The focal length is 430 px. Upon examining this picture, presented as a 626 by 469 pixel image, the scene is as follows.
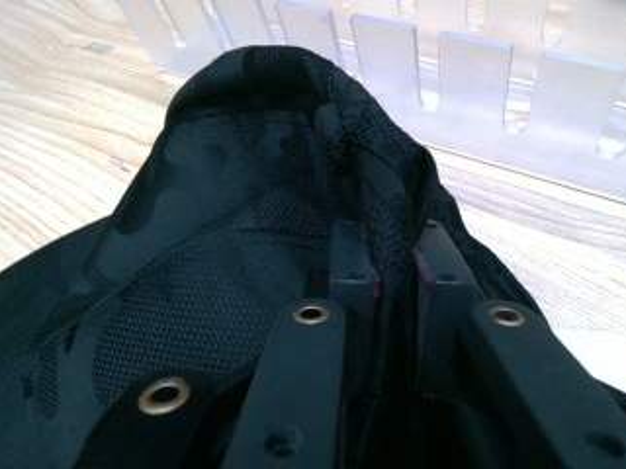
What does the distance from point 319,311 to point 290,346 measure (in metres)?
0.01

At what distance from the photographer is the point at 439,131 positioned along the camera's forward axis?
200 mm

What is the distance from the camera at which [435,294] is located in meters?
0.08

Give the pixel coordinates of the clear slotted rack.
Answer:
[484, 88]

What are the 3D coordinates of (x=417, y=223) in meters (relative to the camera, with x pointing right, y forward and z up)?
(0.025, 0.097, 0.002)

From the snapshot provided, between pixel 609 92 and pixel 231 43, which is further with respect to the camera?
pixel 231 43

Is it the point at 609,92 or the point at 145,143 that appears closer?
the point at 609,92

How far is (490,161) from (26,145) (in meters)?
0.27

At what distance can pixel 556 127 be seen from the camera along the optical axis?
16.4 centimetres

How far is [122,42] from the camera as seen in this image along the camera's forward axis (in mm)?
318

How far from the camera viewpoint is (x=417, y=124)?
0.20 metres

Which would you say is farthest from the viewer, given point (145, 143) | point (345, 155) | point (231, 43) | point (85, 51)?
point (85, 51)

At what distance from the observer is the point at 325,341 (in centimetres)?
6.6

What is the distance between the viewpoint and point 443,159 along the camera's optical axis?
0.21 meters

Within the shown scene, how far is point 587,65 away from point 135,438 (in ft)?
0.54

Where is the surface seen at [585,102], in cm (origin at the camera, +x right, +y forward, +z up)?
(10.1, 14.8, 4.9)

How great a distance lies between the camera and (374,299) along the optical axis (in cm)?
8.2

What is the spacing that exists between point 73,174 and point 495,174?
231mm
